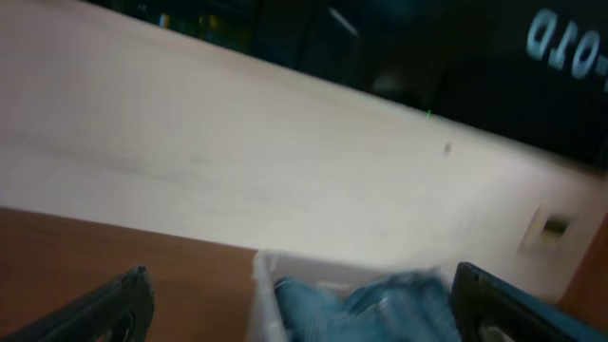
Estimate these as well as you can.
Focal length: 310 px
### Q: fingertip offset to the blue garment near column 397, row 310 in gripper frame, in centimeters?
right by 12.0 / down by 26.5 / forward by 20.9

